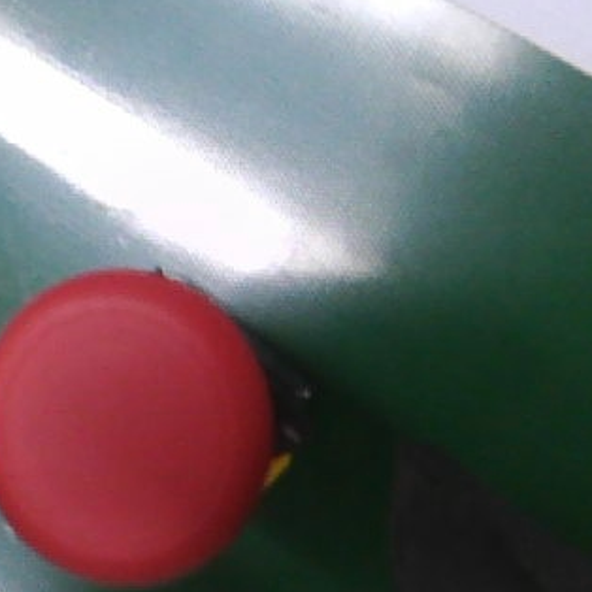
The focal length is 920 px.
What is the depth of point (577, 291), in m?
0.172
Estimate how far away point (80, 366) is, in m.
0.119
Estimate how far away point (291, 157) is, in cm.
18.1
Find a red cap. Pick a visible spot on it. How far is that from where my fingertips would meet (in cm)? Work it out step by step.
Where the fingertips would meet: pixel (170, 524), depth ≈ 11.7 cm
Red cap: pixel (127, 427), depth ≈ 11.8 cm
Forward = object depth - fingertip depth = 11.8 - 11.7 = 0.1 cm
Right of the fingertips ≈ -0.5 cm
Down from the fingertips ≈ -1.2 cm
Distance = √(forward² + right² + down²) = √(0.1² + (-0.5)² + (-1.2)²) = 1.3 cm
